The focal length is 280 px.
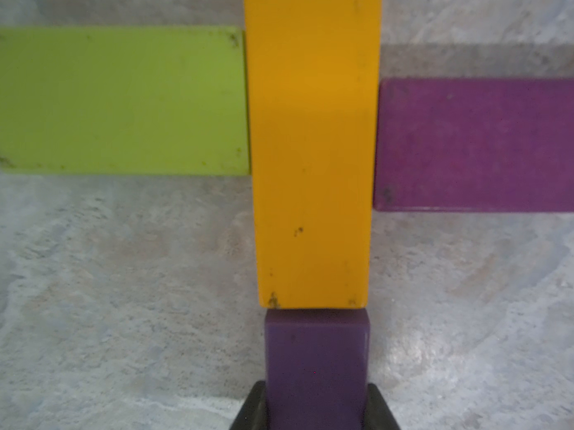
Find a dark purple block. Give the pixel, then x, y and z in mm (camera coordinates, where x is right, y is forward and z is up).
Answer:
(316,354), at (8, 72, -35)

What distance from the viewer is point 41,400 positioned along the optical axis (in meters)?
0.10

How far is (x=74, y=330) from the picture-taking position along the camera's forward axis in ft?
0.32

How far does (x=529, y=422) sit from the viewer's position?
0.270 ft

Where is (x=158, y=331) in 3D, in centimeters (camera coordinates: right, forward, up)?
(-4.1, 9.4, -3.6)

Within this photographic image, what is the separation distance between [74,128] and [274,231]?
50 millimetres

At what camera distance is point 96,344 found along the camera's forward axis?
0.10 m

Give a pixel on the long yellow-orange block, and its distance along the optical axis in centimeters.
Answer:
(311, 148), 6.4 centimeters

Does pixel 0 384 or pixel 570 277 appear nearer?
pixel 570 277

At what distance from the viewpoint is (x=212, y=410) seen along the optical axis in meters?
0.10

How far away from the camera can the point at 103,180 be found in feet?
0.29

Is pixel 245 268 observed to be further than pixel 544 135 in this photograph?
Yes

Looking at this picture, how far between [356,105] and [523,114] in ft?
0.12

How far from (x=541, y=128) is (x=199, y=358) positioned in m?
0.11

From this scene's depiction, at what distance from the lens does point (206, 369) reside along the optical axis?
9.4 centimetres

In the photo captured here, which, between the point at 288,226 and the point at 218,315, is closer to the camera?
the point at 288,226

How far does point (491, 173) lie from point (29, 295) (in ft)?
0.45

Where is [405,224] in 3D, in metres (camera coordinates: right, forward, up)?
(0.035, 0.078, -0.003)

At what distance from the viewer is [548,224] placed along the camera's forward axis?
0.07 metres
